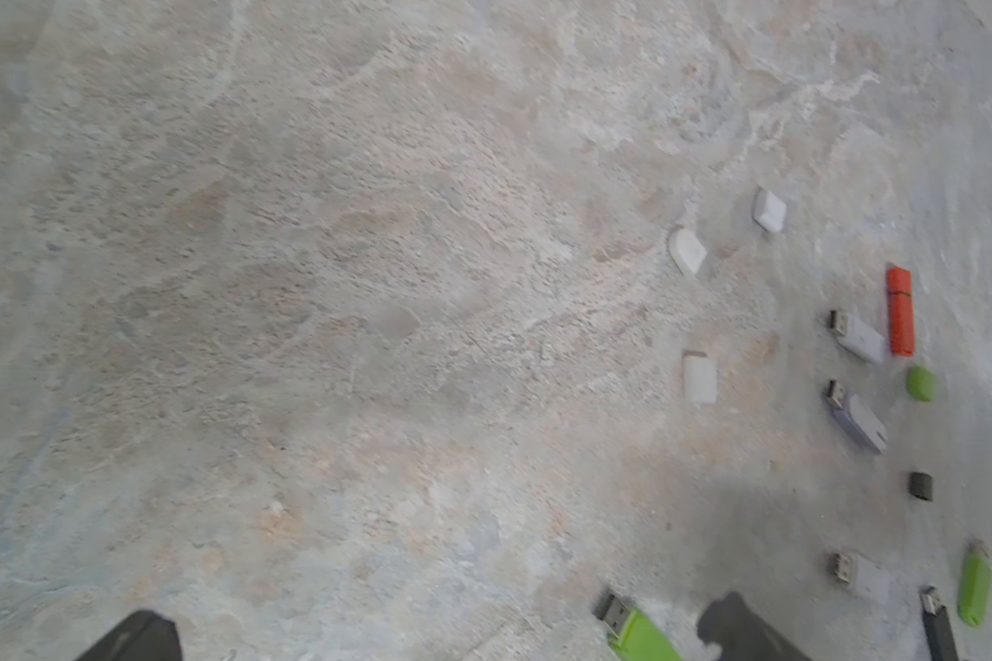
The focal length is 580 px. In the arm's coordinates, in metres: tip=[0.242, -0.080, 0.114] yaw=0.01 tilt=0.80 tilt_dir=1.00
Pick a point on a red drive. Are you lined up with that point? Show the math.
Red drive: pixel (900, 306)
Going straight down, the gripper lands at: (289, 527)
Offset right in the picture ≈ 0.388 m
Offset up in the picture ≈ 0.093 m
Picture right, in the arm's axes = (cos(yaw), sin(yaw)) = (cos(0.01), sin(0.01)) = (1.000, 0.010)
Picture up, in the arm's axes = (-sin(yaw), cos(yaw)) = (-0.010, 1.000)
Move = offset right × picture right + offset up × picture up = 0.388 × (1.000, 0.010) + 0.093 × (-0.010, 1.000) = (0.387, 0.097) m
New position = tip + move = (0.242, -0.080) + (0.387, 0.097) = (0.629, 0.017) m
Distance to move = √(0.387² + 0.097²) = 0.399 m
Lined up (within 0.02 m)? 0.399 ≥ 0.02, so no
